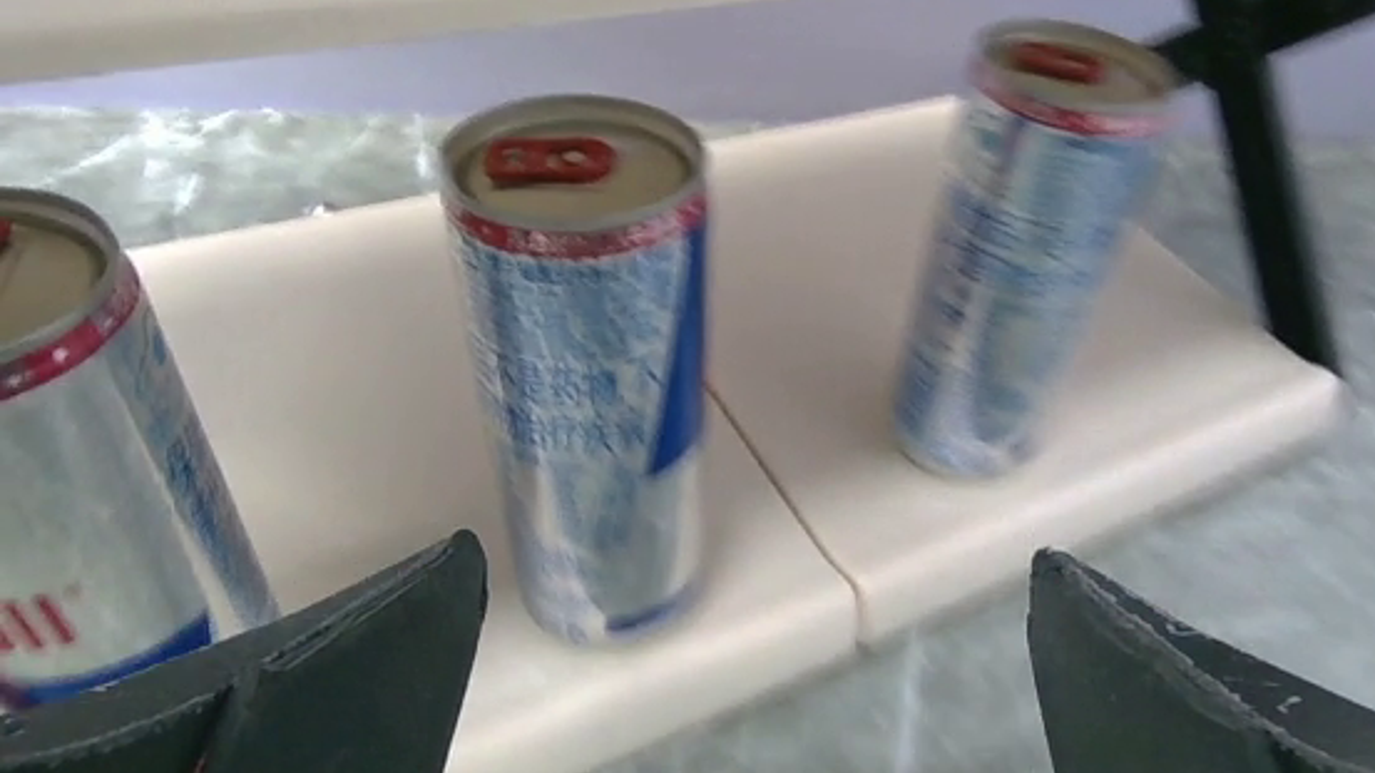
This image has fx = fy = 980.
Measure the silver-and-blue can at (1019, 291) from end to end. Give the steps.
Real size ≈ 13.6 cm
Endpoints: (974, 474), (1086, 28)
Size in pixels = √((1086 - 974)² + (474 - 28)²) = 460 px
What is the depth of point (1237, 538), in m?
0.36
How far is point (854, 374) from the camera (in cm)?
35.5
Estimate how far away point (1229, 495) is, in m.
0.37
